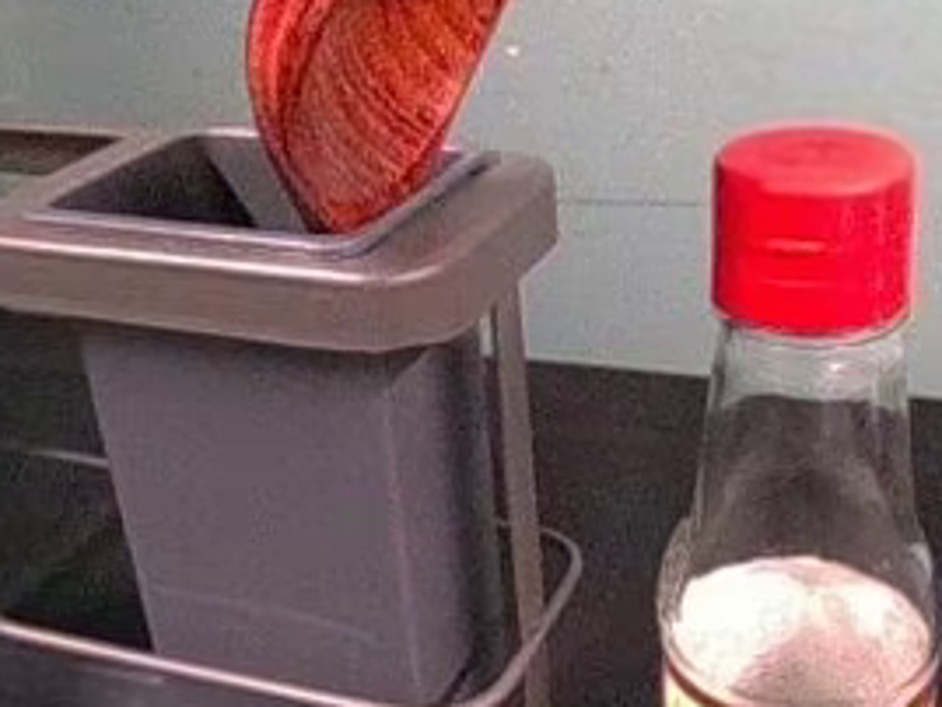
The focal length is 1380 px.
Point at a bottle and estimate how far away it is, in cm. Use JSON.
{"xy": [800, 586], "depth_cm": 21.2}
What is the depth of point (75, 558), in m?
0.442
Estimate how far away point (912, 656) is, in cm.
21.8
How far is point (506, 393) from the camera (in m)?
0.227
